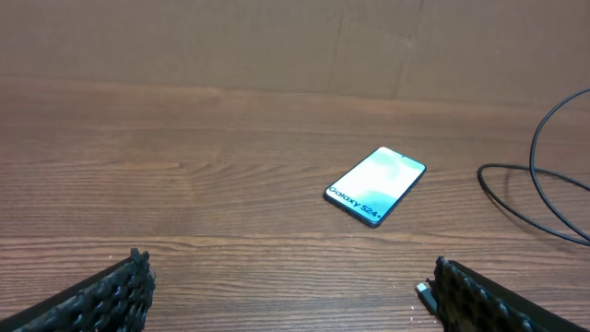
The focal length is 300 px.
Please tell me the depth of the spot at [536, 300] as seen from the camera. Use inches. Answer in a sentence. Seen from the camera, the spot at [536, 300] lies at a depth of 11.0 in.
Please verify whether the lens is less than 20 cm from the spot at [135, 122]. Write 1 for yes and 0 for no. 0
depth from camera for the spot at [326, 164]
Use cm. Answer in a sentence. From the viewpoint of this photo, the spot at [326, 164] is 42.1 cm away.
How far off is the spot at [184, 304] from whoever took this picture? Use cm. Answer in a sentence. Along the camera's viewing axis, the spot at [184, 304] is 24.4 cm out.
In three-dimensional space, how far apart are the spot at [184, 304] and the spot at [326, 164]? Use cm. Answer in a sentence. The real-world distance between the spot at [184, 304] and the spot at [326, 164] is approximately 25.0 cm.
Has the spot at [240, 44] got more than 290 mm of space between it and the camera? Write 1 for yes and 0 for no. 1
